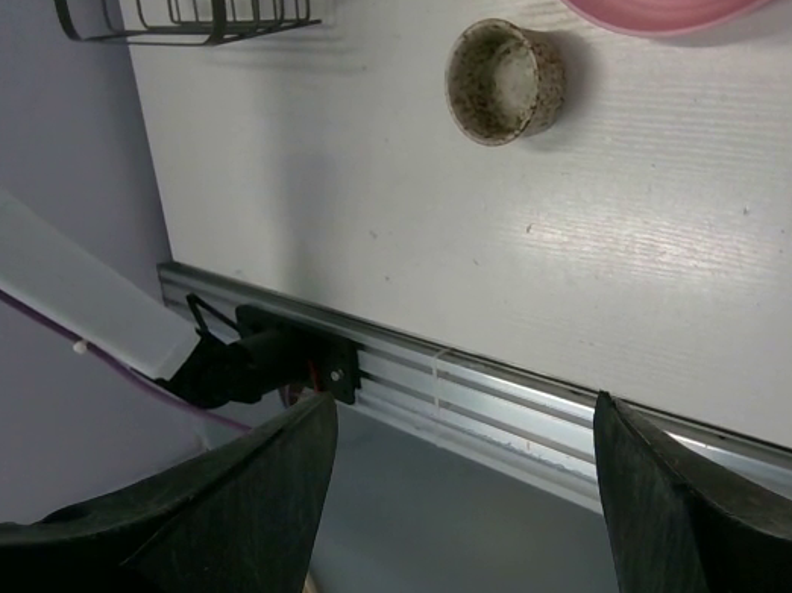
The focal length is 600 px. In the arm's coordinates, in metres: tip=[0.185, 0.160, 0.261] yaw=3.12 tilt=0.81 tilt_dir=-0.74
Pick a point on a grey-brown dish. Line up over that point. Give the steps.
Grey-brown dish: at (507, 76)
Going straight down, the gripper lands at: (759, 235)
Offset right in the image ~ -0.169 m
Offset up in the image ~ 0.085 m
Image right, in the arm's axes = (cos(yaw), sin(yaw)) = (cos(3.12), sin(3.12)) = (-1.000, 0.022)
Image up, in the arm's axes = (-sin(yaw), cos(yaw)) = (-0.022, -1.000)
Move = offset right * image right + offset up * image up = -0.169 * (-1.000, 0.022) + 0.085 * (-0.022, -1.000) = (0.167, -0.089) m
Goal = tip + move = (0.185, 0.160) + (0.167, -0.089) = (0.352, 0.071) m
Distance to move = sqrt(0.167**2 + (-0.089)**2) = 0.189 m
Lined up before the move (within 0.02 m)? 0.189 >= 0.02, so no
